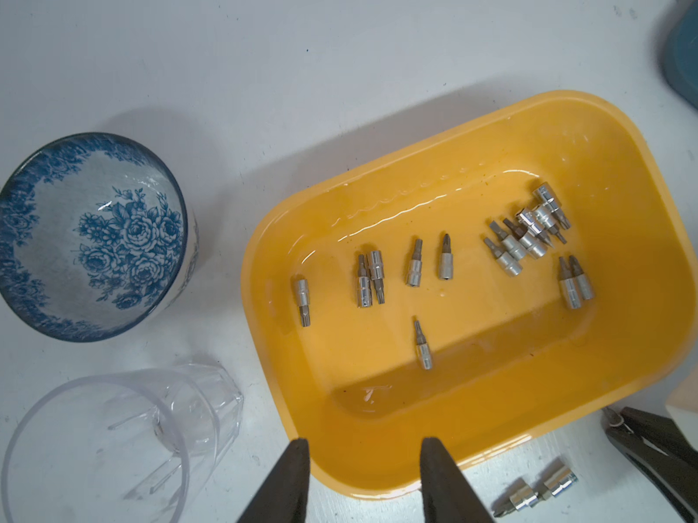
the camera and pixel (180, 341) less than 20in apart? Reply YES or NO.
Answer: YES.
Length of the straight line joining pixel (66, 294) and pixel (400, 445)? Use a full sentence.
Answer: The distance separating pixel (66, 294) and pixel (400, 445) is roughly 9.2in.
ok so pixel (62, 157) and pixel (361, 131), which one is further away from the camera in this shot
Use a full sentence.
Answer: Measured from the camera, the farther of pixel (62, 157) and pixel (361, 131) is pixel (361, 131).
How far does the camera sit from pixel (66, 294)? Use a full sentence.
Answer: The distance between the lens and pixel (66, 294) is 7.2in.
